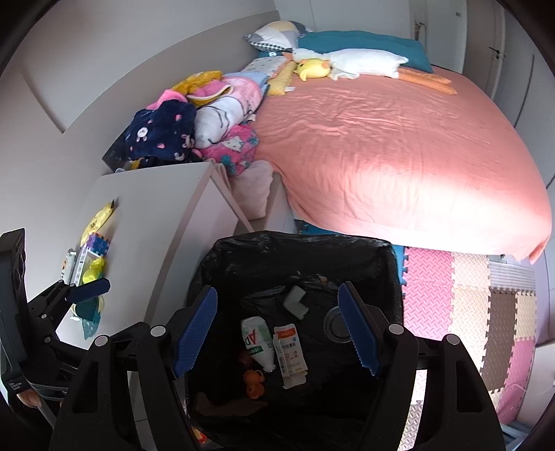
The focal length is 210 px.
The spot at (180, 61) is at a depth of 67.7 centimeters.
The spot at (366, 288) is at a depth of 35.6 centimeters.
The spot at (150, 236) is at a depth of 31.2 centimeters.
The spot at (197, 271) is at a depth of 36.1 centimeters.
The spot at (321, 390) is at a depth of 37.0 centimeters.
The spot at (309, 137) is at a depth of 75.6 centimeters.
